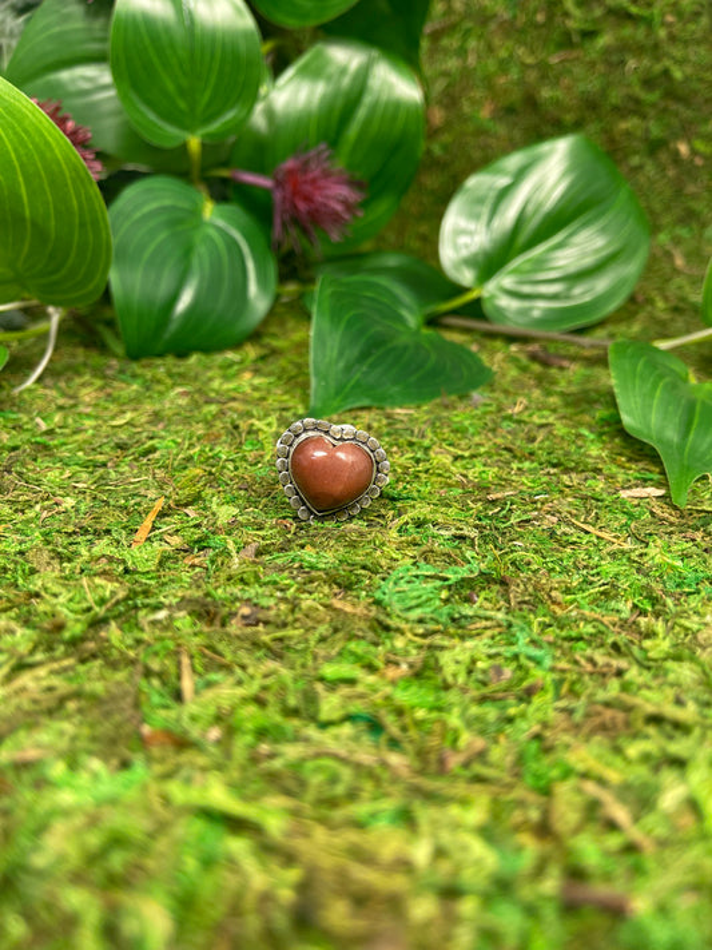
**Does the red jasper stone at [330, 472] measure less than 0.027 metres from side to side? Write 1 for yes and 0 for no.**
1

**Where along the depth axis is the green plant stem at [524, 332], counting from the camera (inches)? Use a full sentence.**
Measured from the camera, the green plant stem at [524, 332] is 10.5 inches away.

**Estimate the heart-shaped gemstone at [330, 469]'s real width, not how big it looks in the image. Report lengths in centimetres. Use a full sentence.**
The heart-shaped gemstone at [330, 469] is roughly 1.7 centimetres across.

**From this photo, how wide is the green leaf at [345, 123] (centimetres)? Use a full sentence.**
The estimated width of the green leaf at [345, 123] is 3.7 centimetres.

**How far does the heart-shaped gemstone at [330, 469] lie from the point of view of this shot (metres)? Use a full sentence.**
Relative to the camera, the heart-shaped gemstone at [330, 469] sits at a depth of 0.187 metres.

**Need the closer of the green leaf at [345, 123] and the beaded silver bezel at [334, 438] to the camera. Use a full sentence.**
Between the green leaf at [345, 123] and the beaded silver bezel at [334, 438], the one more in the foreground is the beaded silver bezel.

